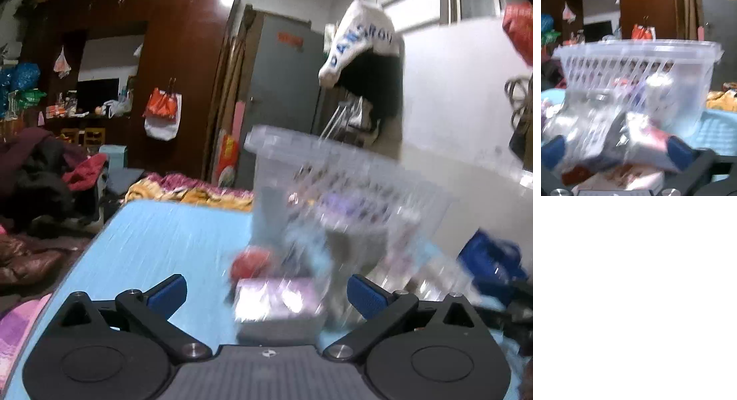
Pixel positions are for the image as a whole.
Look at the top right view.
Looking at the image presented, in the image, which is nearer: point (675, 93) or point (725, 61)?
point (675, 93)

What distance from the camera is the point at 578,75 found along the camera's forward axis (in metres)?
0.311

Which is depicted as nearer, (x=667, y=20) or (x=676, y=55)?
(x=676, y=55)

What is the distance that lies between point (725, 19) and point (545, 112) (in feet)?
8.372

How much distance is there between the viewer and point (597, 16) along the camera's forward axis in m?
3.181

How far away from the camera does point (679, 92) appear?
24.4 centimetres

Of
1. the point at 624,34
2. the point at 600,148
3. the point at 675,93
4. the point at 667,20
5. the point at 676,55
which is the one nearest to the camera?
the point at 600,148

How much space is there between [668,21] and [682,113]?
221.6 cm

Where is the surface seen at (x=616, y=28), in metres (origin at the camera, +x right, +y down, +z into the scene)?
(-0.358, -1.171, 3.058)

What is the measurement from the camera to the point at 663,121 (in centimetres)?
27.1

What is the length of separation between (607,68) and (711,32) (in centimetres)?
244.1

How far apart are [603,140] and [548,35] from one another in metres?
3.225

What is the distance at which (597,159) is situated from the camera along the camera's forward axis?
14.7cm

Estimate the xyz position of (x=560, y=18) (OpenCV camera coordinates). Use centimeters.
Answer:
(-134.3, -140.5, 291.2)

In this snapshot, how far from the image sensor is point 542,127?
0.251m

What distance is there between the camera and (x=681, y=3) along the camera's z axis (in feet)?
7.550

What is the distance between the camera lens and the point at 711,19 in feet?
7.429
